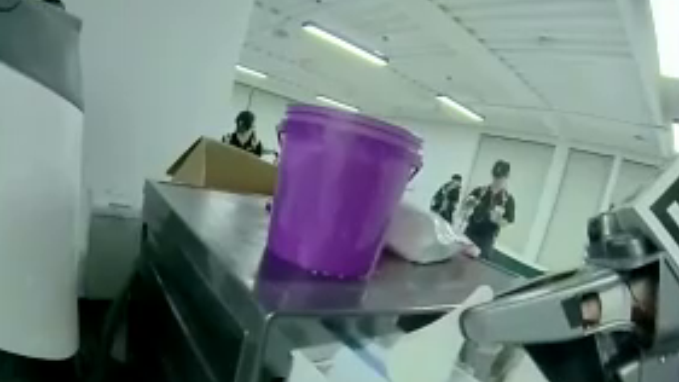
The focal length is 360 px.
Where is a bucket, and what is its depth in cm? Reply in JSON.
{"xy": [344, 192], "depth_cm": 36.5}
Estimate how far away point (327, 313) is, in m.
0.293
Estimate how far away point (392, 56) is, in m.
4.429
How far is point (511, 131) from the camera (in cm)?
532.3
